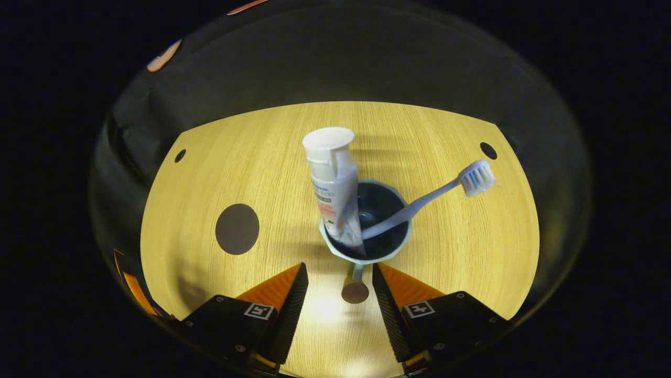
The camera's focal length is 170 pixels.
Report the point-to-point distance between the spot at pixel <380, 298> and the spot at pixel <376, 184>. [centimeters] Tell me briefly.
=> Approximately 10.9 centimeters.
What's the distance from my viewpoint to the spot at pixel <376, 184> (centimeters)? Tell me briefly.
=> Maybe 14.5 centimeters.
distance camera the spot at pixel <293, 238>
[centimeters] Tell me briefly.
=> 22.0 centimeters from the camera.
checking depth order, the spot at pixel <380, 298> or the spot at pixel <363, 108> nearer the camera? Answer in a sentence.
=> The nearer one is the spot at pixel <380, 298>.
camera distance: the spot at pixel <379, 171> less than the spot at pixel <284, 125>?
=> Yes.
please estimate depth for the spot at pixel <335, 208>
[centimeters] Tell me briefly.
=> 10.9 centimeters from the camera.
